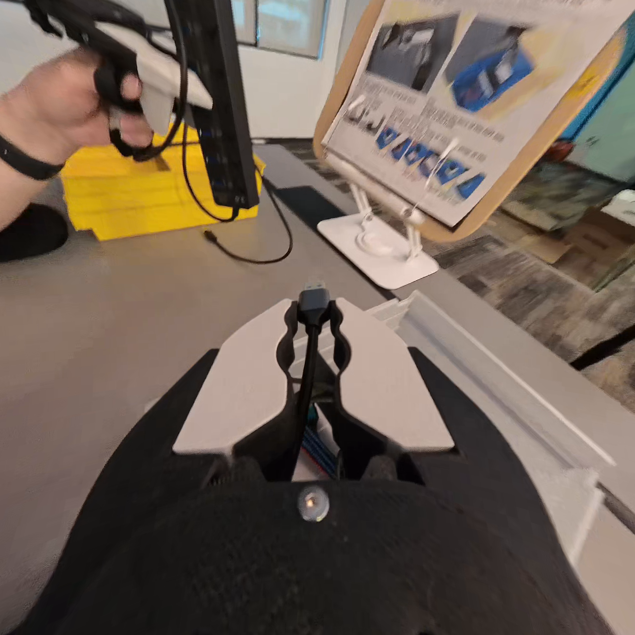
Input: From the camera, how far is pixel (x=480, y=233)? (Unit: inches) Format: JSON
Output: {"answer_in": 94.8}
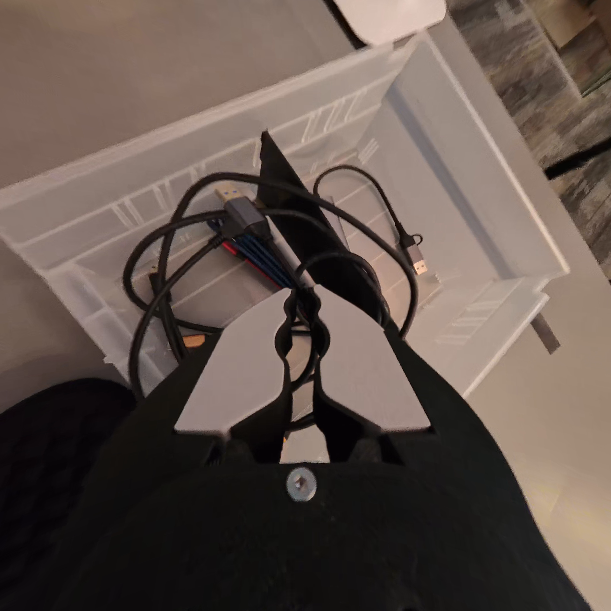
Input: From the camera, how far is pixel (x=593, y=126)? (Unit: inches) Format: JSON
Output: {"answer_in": 68.6}
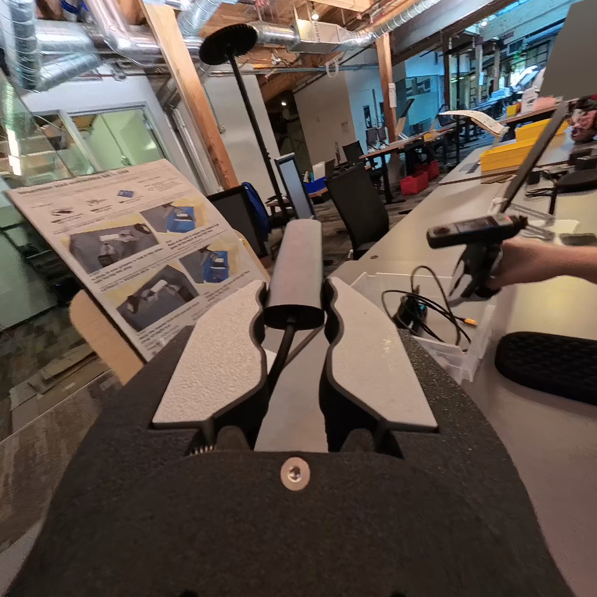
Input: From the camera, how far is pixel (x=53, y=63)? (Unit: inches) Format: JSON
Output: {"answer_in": 93.5}
